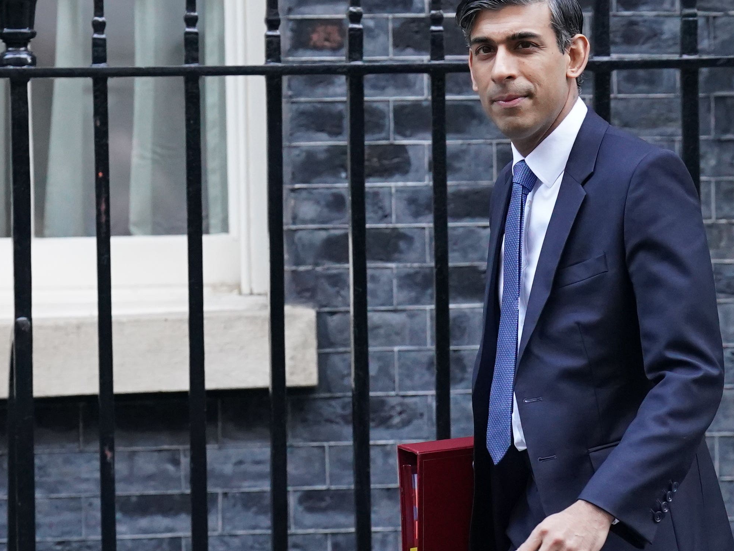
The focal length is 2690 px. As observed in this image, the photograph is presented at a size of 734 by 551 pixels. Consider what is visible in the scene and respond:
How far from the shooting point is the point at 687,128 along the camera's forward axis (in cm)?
635

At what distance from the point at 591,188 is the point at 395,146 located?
150 inches

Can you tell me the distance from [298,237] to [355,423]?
249 cm

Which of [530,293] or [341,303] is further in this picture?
[341,303]

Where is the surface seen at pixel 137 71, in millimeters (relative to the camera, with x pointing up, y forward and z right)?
(457, 6064, -514)

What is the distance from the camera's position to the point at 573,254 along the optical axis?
471 cm

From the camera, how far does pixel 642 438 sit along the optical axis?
4.31 metres

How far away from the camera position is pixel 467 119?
8528 mm

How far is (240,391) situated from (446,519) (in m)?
3.26

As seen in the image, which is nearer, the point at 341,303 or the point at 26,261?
the point at 26,261

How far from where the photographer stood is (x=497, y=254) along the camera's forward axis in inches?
202

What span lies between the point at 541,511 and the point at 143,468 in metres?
3.87

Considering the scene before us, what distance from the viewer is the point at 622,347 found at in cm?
468

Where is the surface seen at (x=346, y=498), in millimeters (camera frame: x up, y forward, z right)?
(-711, 8595, -64)

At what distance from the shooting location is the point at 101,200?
19.8ft

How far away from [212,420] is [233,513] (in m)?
0.31

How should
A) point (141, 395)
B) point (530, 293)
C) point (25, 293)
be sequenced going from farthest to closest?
point (141, 395)
point (25, 293)
point (530, 293)

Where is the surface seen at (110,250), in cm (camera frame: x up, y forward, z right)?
(7, 695, -66)

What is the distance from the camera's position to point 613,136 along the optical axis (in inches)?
191

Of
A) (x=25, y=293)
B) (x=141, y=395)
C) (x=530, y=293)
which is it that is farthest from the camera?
(x=141, y=395)

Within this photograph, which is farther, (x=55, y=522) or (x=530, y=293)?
(x=55, y=522)

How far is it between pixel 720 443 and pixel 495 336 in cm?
375

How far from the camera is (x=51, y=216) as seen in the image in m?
9.01
